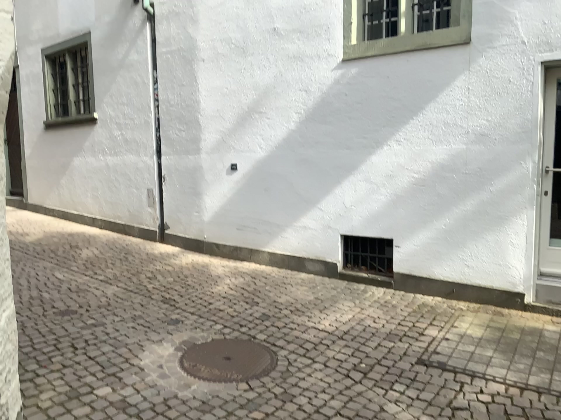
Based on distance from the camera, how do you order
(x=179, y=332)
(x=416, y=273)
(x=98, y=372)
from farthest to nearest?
(x=416, y=273) > (x=179, y=332) > (x=98, y=372)

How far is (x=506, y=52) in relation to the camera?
4.02 metres

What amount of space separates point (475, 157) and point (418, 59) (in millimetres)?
1093

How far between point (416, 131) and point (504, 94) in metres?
0.82

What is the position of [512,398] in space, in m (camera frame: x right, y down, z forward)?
(1.50, 1.19, 2.95)

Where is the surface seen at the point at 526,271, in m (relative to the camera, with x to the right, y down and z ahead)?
(2.19, 0.54, 4.09)

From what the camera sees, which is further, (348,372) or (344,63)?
(344,63)

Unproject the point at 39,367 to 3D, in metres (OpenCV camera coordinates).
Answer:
(-1.66, 1.11, 3.29)

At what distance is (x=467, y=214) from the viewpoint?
433 centimetres

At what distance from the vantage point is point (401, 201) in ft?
15.4

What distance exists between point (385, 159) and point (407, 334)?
1769 mm

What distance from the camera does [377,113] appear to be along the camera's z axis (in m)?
4.77

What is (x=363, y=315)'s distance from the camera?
4391mm

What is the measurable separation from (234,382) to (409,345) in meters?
1.45

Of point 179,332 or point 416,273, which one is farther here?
point 416,273

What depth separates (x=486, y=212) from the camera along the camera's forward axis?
4234mm

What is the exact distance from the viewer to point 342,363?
354 centimetres

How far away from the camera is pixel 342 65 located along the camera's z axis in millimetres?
4941

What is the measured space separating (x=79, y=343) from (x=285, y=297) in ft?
6.79

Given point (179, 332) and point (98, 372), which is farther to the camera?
point (179, 332)

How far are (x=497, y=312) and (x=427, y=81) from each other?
88.1 inches

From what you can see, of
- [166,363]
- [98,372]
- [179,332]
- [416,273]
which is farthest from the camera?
[416,273]

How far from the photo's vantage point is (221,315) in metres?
4.52
